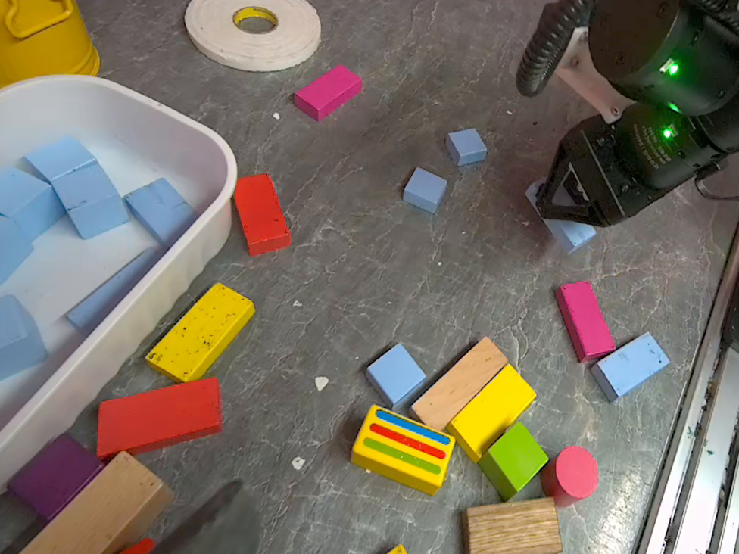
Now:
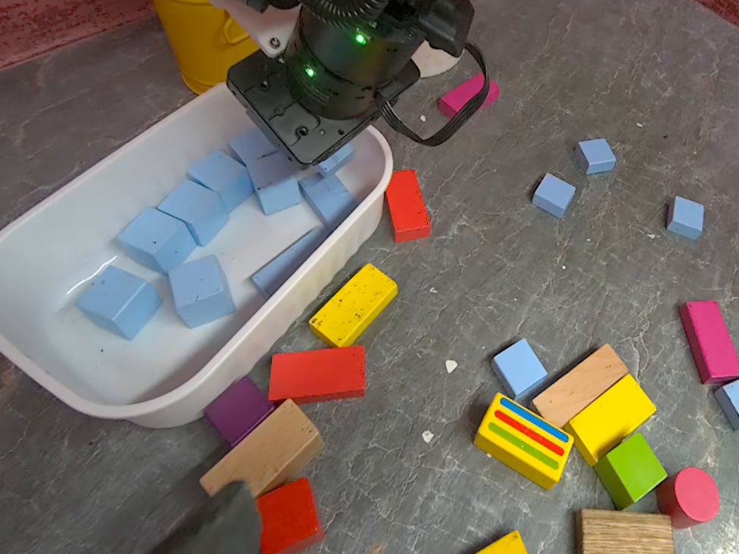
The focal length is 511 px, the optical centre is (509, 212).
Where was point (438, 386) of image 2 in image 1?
[307, 407]
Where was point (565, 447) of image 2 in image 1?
[447, 449]
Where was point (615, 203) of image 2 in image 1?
[488, 194]
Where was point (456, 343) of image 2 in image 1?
[326, 358]
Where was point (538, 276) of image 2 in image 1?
[413, 275]
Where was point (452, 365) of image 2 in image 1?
[323, 382]
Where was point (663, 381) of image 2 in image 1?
[543, 366]
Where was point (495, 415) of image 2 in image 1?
[371, 429]
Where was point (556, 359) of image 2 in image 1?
[435, 359]
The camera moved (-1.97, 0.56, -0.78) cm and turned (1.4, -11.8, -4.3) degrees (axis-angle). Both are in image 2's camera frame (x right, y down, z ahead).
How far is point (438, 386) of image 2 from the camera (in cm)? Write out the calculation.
In image 1: (307, 407)
Lens distortion: small, but non-square pixels can throw off triangulation
Depth by eye ≈ 36.4 cm
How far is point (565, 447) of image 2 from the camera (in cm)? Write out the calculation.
In image 1: (447, 449)
Lens distortion: small, but non-square pixels can throw off triangulation
Depth by eye ≈ 32.5 cm
